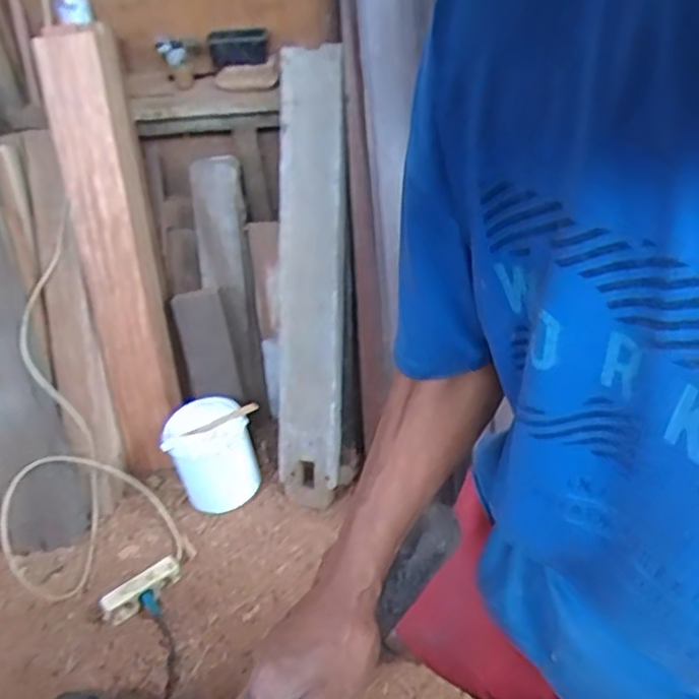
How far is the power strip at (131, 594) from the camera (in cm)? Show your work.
Edges: (102, 616), (180, 565)
Physical size: about 18.3 cm
Apparent size = sqrt((180 - 102)^2 + (616 - 565)^2) = 93 px
Focal length: about 650 px
Depth = focal length * physical size / apparent size = 650 * 18.3 / 93 = 127.9 cm
